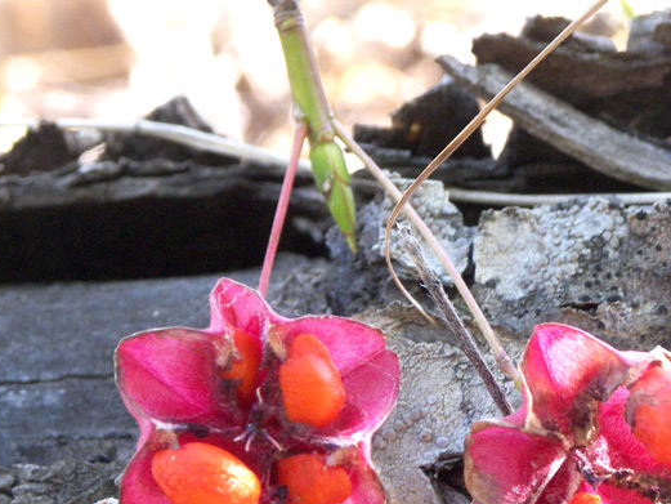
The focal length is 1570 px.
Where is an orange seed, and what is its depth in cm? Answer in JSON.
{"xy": [206, 482], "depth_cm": 7.2}
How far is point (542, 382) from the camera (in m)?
0.08
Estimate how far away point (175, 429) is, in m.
0.08
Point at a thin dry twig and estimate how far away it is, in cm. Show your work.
Location: (455, 322)
Edges: (401, 231), (508, 413)
Apparent size = √((508 − 401)² + (413 − 231)²) = 211 px
Physical size ≈ 1.1 cm
Depth = focal length × physical size ÷ apparent size = 1570 × 1.1 ÷ 211 = 8.2 cm
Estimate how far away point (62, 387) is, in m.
0.09
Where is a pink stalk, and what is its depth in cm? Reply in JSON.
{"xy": [282, 206], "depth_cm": 8.6}
